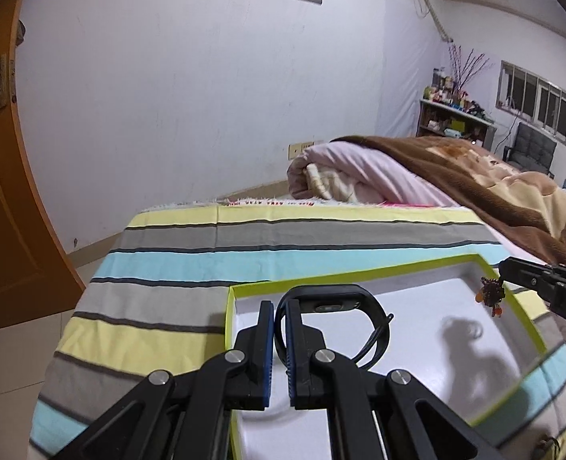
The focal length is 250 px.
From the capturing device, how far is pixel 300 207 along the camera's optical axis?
0.34 meters

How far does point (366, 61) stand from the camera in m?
1.29

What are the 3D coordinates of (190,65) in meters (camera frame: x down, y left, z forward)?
(-0.717, 0.390, 0.831)

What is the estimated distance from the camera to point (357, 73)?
1.32 m

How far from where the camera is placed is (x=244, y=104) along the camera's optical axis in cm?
107.0

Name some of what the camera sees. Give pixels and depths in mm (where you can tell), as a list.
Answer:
- black smart band (334, 302)
- striped bedspread (185, 249): 265 mm

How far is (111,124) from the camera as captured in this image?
2.536 feet

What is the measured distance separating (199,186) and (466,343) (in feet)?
3.94

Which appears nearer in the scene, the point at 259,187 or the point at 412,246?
the point at 412,246

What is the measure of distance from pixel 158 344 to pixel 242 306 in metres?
0.08

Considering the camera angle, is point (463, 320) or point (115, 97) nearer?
point (463, 320)

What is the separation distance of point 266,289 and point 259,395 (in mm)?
128

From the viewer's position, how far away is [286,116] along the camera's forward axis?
1.23 m

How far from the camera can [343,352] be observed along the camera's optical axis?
0.552 ft

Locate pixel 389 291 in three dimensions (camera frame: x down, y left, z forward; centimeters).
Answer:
(5.8, -10.3, 21.6)

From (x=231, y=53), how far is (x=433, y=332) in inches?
47.48

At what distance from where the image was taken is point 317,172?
617 millimetres

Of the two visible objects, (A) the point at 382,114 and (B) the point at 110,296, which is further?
(A) the point at 382,114
